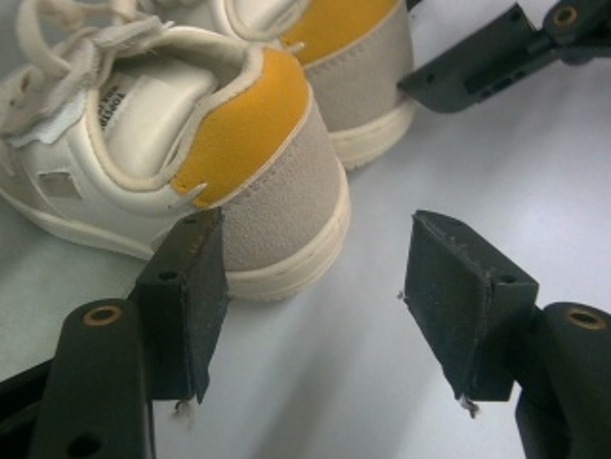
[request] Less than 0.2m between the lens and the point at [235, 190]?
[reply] Yep.
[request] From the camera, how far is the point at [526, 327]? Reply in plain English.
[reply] Estimated at 0.074m.
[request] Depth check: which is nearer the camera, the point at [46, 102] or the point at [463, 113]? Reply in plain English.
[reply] The nearer one is the point at [46, 102].
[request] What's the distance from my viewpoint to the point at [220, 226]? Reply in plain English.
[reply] Roughly 0.094m from the viewpoint.
